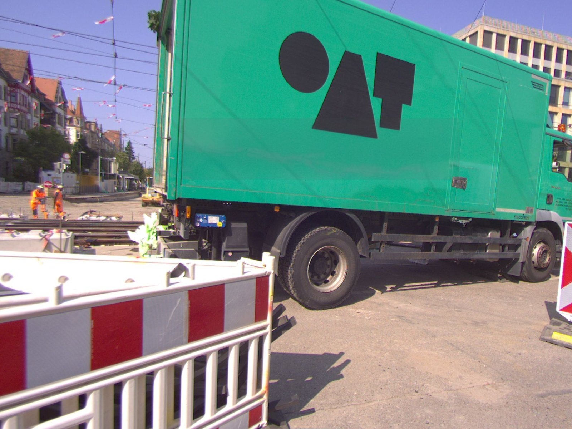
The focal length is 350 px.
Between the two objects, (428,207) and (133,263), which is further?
(428,207)

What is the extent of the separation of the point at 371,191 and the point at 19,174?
5639cm

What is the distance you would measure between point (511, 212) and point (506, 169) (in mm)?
890

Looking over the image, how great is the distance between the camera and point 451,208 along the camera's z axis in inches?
211

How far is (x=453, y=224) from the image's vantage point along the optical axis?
5.47 metres

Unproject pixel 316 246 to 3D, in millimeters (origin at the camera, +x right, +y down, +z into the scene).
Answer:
(404, 409, 4634)

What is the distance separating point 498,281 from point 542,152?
8.99 feet

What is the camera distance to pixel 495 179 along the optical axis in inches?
222

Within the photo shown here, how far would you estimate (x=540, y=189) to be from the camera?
6353 mm

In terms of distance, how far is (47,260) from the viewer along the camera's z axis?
6049 mm

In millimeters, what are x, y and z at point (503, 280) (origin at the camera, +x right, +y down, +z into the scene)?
(3702, 1077, 5759)

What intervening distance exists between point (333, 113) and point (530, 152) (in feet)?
13.3

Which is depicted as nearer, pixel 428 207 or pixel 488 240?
pixel 488 240

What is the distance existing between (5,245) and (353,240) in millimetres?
6134

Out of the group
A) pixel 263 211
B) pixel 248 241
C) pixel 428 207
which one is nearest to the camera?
pixel 248 241

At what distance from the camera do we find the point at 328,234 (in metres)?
4.55

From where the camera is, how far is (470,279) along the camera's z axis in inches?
223

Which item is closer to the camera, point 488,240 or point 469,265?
point 488,240

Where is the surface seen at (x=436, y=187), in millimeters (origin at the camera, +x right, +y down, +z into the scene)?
(2255, -386, 5132)

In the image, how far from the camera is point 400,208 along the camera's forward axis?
585 centimetres

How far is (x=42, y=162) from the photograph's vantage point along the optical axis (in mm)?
54157

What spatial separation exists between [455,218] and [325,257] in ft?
7.81

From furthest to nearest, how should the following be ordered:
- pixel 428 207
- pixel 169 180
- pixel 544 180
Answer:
pixel 544 180, pixel 428 207, pixel 169 180
